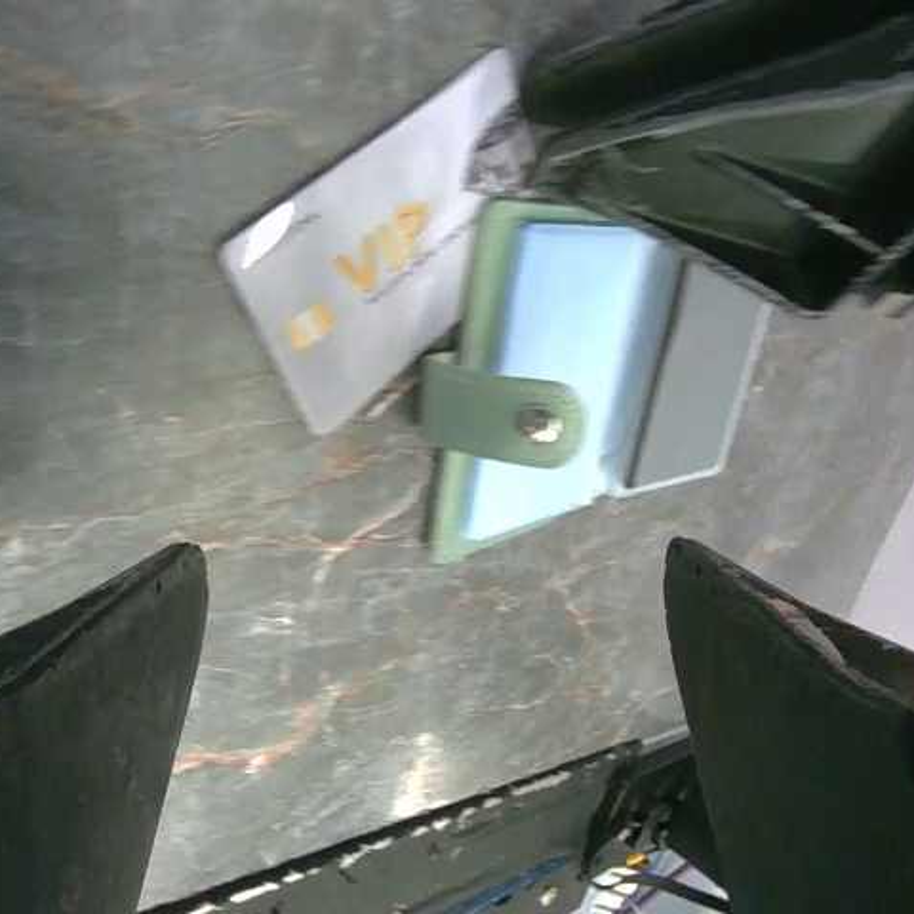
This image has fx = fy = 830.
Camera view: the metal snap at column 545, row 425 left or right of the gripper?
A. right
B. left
A
